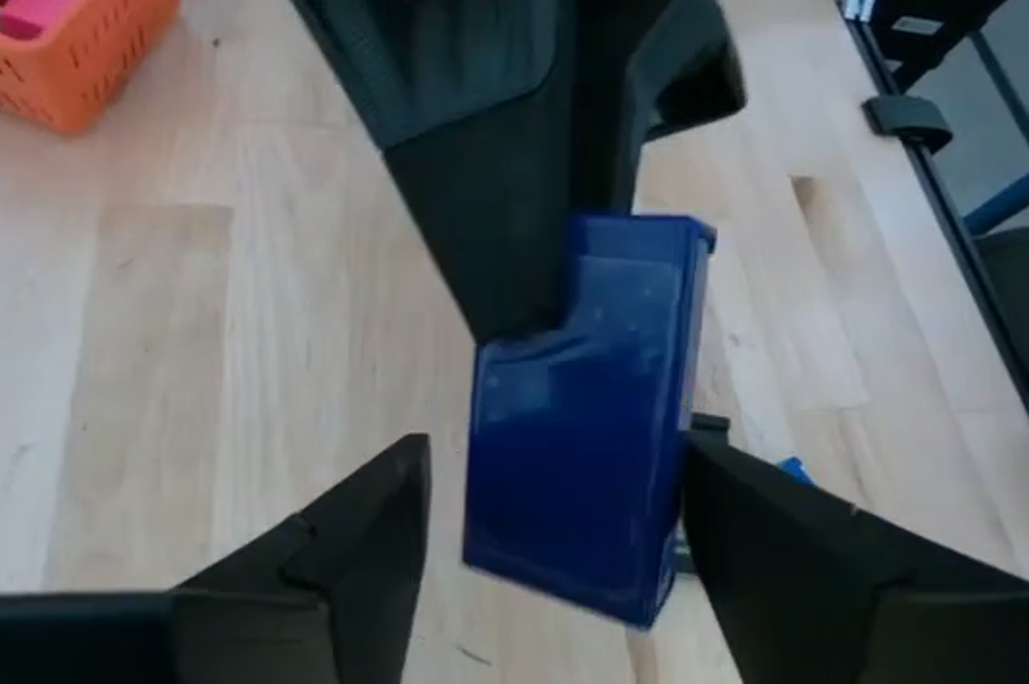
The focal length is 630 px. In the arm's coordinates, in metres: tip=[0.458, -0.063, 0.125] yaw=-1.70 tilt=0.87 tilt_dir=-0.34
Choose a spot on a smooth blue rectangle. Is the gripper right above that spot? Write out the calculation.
Smooth blue rectangle: pixel (593, 408)
Going straight down, the gripper lands at: (549, 453)
Offset right in the picture ≈ 0.000 m
Offset up in the picture ≈ -0.001 m
Picture right, in the arm's axes = (cos(yaw), sin(yaw)) = (cos(-1.70), sin(-1.70)) = (-0.129, -0.992)
Picture up, in the arm's axes = (-sin(yaw), cos(yaw)) = (0.992, -0.129)
Move = offset right × picture right + offset up × picture up = 0.000 × (-0.129, -0.992) + (-0.001) × (0.992, -0.129) = (-0.001, 0.000) m
Target = tip + move = (0.458, -0.063) + (-0.001, 0.000) = (0.457, -0.063) m
Distance to move = √((-0.001)² + 0.000²) = 0.001 m
Lined up (within 0.02 m)? 0.001 < 0.02, so yes
